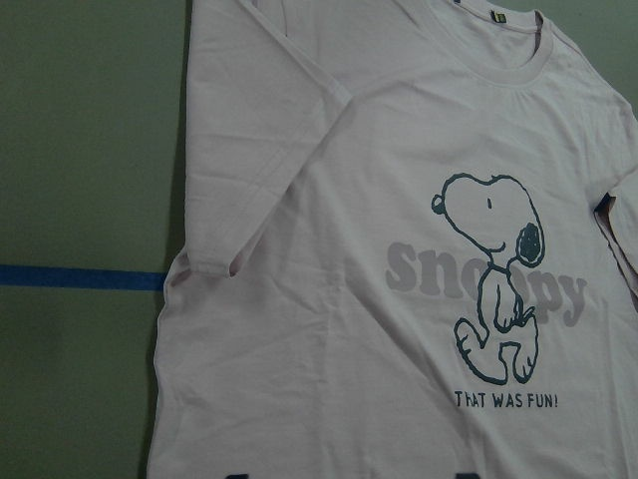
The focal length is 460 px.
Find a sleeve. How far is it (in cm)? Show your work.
Pixel: (262, 104)
Opposite edges: (186, 137), (320, 139)
Size in pixels = sqrt((320 - 186)**2 + (139 - 137)**2) = 134 px
True size ~ 9.1 cm
Depth = focal length * true size / size in pixels = 460 * 9.1 / 134 = 31.2 cm
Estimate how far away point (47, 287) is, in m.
0.232
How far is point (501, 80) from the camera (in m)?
0.426
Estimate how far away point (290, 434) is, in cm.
26.7
